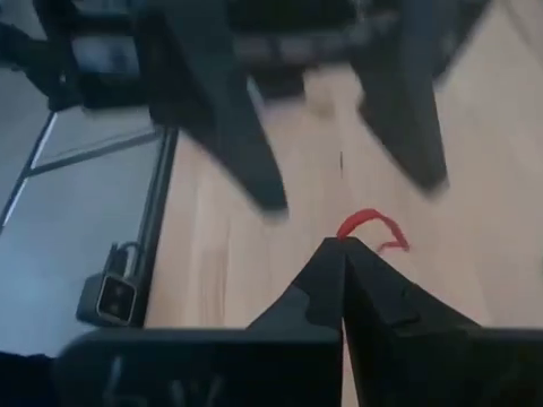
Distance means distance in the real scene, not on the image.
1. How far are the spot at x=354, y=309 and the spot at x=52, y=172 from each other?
2365 millimeters.
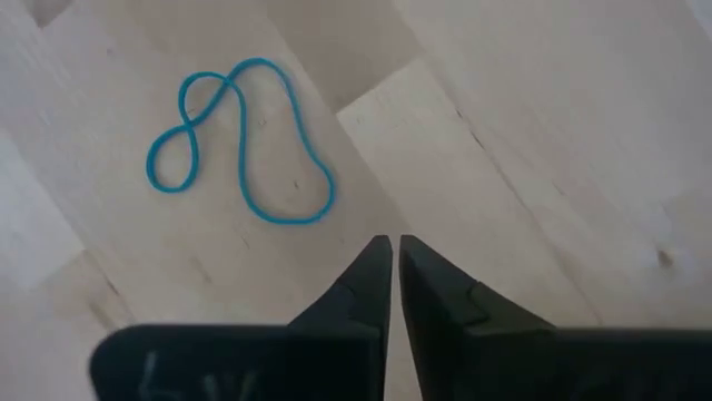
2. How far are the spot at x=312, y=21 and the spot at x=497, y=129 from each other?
94 millimeters.
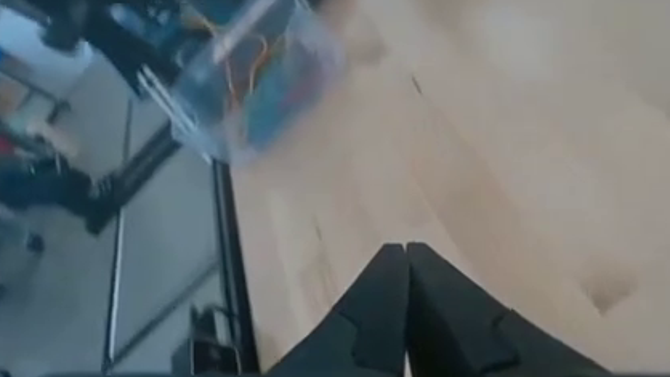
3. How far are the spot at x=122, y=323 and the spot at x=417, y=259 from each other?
2584 millimeters.
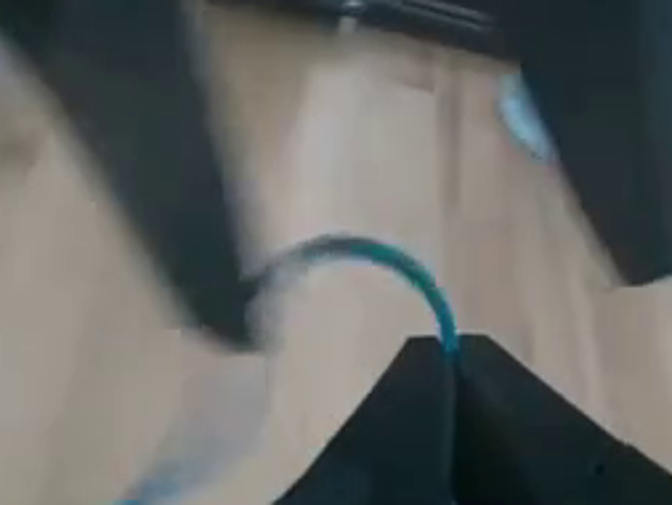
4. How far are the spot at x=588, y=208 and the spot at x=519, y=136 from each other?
487 millimeters.
